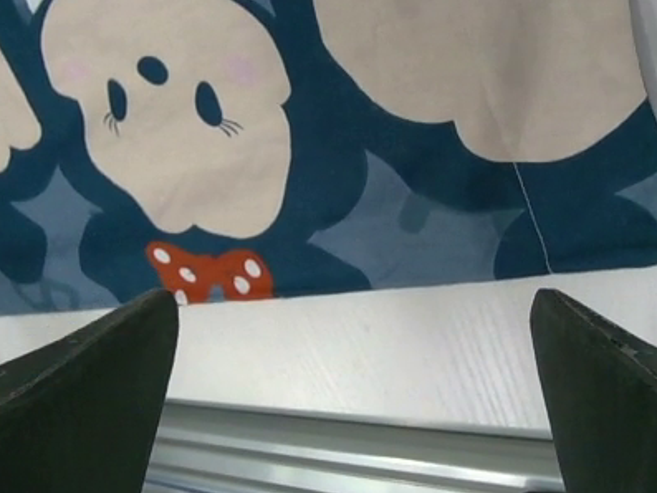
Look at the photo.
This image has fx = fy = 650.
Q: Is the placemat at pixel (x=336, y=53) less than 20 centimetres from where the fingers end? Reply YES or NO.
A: YES
